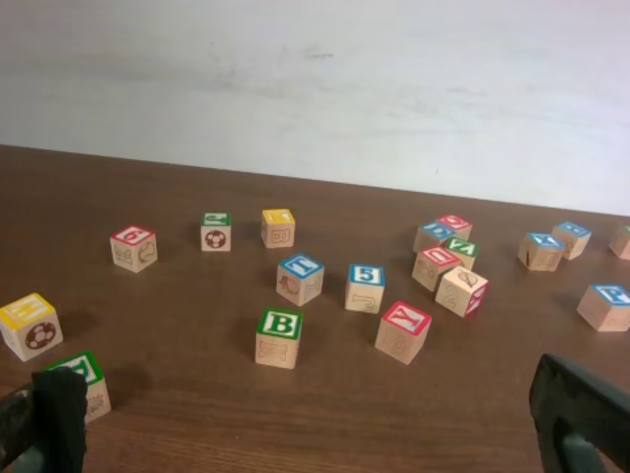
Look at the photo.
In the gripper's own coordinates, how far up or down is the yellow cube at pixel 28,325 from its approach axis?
114 millimetres down.

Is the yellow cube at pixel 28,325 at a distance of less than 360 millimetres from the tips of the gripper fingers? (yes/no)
Yes.

